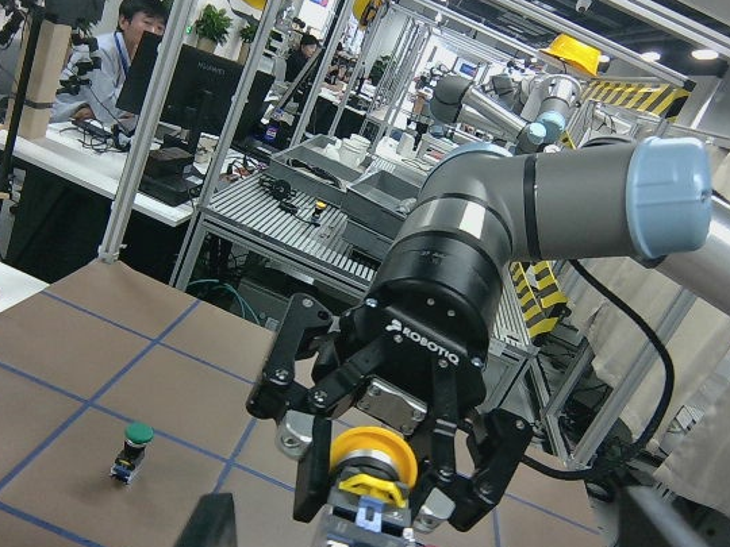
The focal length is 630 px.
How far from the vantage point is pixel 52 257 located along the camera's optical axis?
87.81 inches

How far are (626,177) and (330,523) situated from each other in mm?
292

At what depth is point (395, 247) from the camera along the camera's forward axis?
1.317 feet

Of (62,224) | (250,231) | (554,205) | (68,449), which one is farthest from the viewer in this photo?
(62,224)

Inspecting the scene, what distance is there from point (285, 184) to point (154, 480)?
5.634 feet

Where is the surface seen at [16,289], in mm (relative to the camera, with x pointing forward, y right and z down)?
(1294, -713, 33)

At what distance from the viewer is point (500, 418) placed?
1.108ft

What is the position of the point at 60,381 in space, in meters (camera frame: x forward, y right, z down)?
(1.010, -0.488, 0.173)

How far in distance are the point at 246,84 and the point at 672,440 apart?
6.151 feet

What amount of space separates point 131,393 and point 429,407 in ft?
2.787

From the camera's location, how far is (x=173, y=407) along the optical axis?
1.070 metres

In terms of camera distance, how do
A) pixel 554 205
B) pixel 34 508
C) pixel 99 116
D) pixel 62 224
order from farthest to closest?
pixel 99 116 → pixel 62 224 → pixel 34 508 → pixel 554 205

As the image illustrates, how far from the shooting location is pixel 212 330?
1.347 m

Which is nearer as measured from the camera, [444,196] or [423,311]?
[423,311]

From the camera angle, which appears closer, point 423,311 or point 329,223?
point 423,311

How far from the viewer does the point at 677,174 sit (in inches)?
15.74

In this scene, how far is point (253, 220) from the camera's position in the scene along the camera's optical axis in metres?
2.097

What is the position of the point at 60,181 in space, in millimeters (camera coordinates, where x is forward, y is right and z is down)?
(2088, -1007, -304)

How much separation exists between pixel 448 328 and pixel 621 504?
0.211 metres

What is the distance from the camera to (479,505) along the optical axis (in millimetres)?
310

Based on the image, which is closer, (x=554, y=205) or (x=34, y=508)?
(x=554, y=205)

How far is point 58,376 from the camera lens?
102.1 centimetres

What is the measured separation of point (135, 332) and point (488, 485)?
1.036 metres
